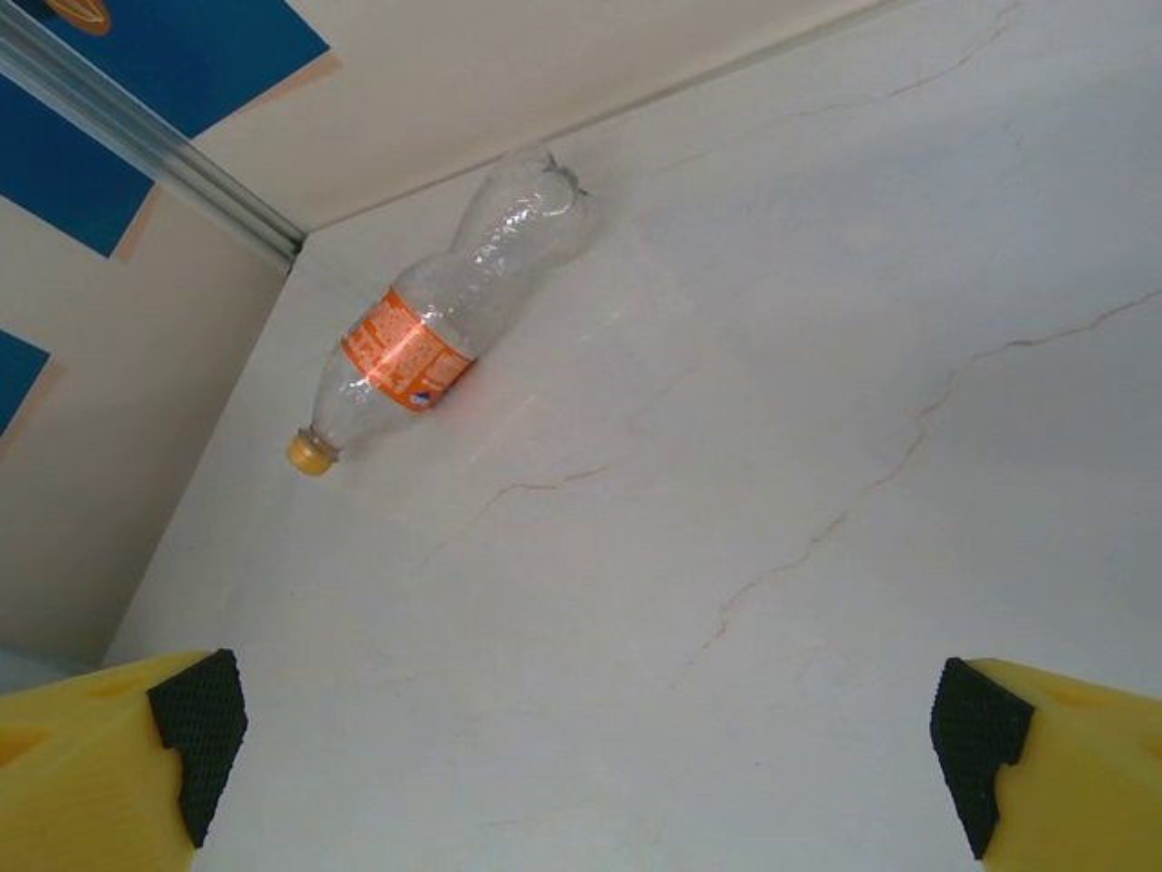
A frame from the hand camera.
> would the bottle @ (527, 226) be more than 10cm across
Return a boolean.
false
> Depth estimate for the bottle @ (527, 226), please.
0.434m
